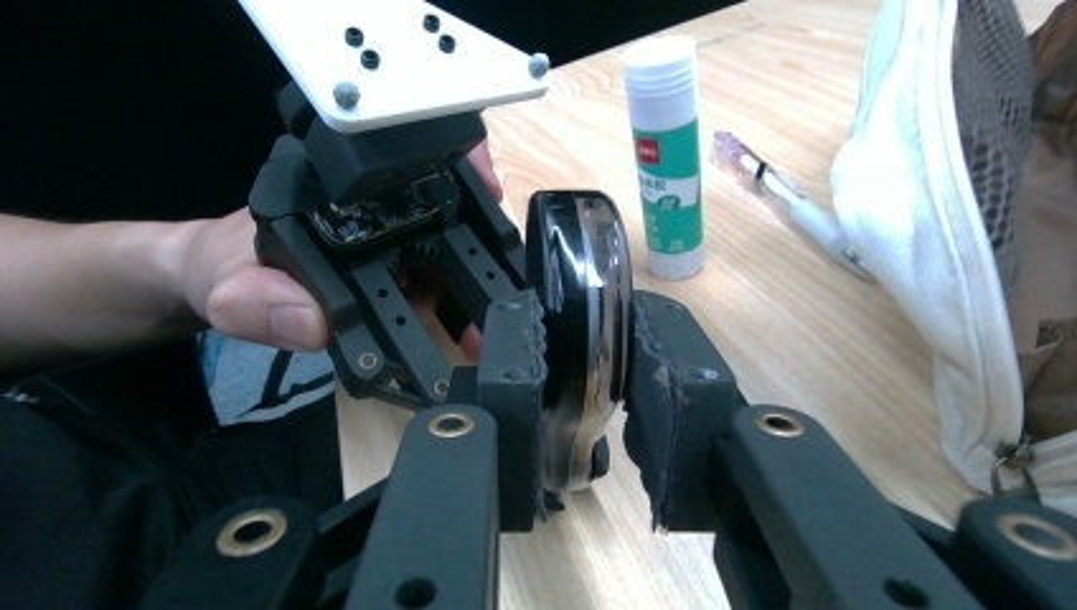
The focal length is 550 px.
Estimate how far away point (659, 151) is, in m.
0.209
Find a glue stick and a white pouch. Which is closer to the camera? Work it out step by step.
Glue stick: pixel (659, 59), depth: about 19.0 cm
White pouch: pixel (956, 163), depth: about 11.3 cm
Compare the depths: 11.3 < 19.0
Closer to the camera: white pouch
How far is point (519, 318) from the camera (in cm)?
9.4
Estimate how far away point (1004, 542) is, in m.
0.053
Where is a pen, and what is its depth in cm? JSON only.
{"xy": [730, 153], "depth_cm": 31.4}
